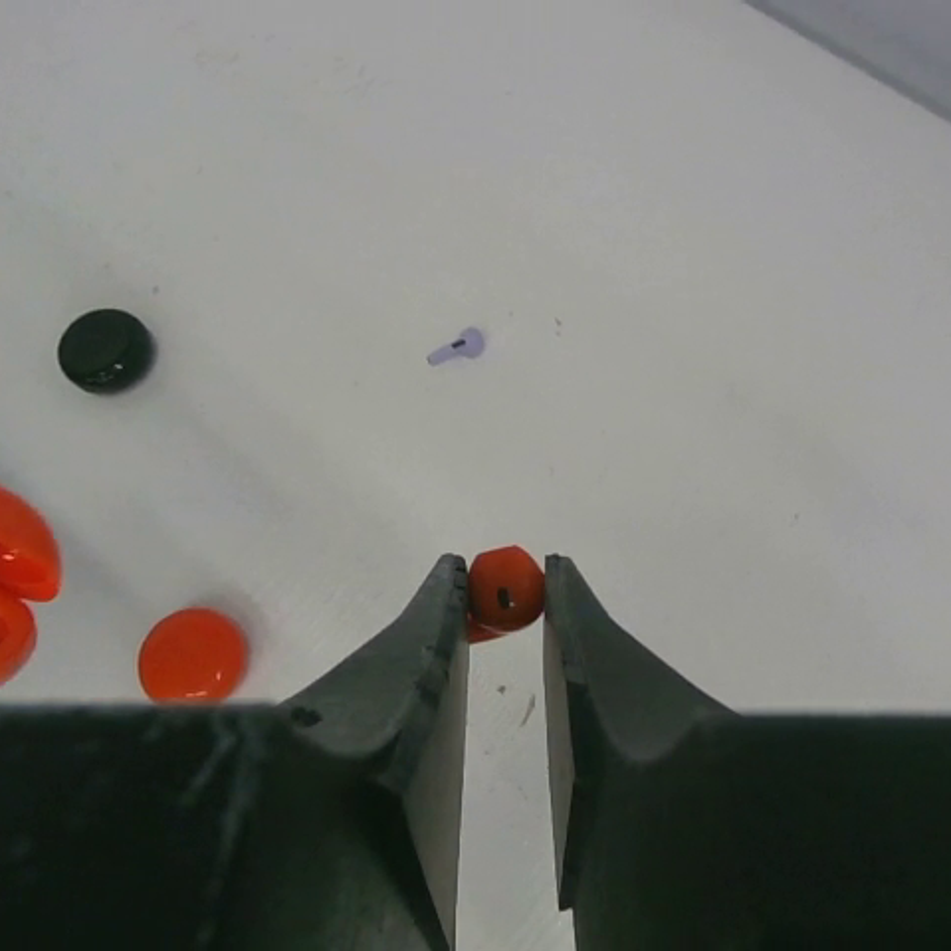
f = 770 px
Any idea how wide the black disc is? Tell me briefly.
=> The black disc has a width of 0.047 m.
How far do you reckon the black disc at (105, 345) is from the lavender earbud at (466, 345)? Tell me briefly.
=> From the black disc at (105, 345) to the lavender earbud at (466, 345) it is 0.196 m.
